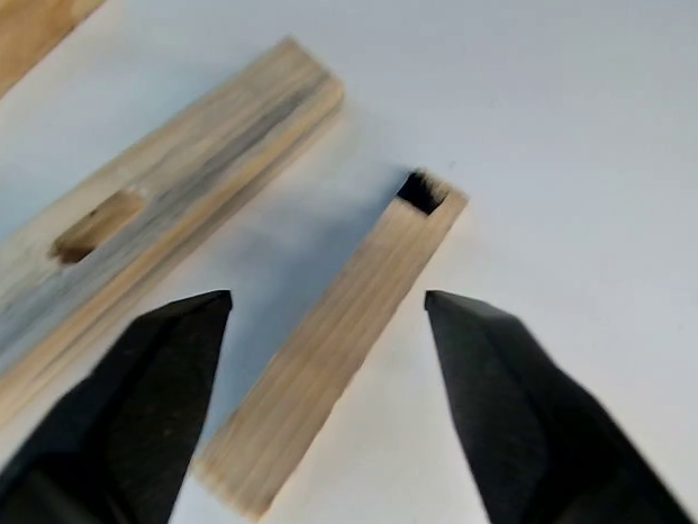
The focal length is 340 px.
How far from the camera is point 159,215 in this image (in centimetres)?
12.3

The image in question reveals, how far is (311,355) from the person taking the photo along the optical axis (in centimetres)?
11.4

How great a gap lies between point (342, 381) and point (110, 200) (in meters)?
0.106

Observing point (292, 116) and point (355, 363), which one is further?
point (292, 116)

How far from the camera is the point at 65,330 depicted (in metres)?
0.107

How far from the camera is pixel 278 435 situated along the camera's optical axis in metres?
0.102

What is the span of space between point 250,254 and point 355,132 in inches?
3.15

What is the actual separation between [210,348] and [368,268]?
65 mm

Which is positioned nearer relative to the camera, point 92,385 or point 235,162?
point 92,385

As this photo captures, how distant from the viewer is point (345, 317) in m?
0.121

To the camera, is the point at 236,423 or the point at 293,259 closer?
the point at 236,423

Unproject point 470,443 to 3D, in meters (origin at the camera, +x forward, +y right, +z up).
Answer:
(0.073, 0.026, -0.039)

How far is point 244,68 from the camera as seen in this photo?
0.570ft

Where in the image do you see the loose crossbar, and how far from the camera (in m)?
(332, 351), 0.115 m

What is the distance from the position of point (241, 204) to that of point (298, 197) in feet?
0.083

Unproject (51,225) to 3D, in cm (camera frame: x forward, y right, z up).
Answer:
(11.7, -10.5, 1.3)

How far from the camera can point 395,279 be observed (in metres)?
0.130

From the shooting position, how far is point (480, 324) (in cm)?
7.2
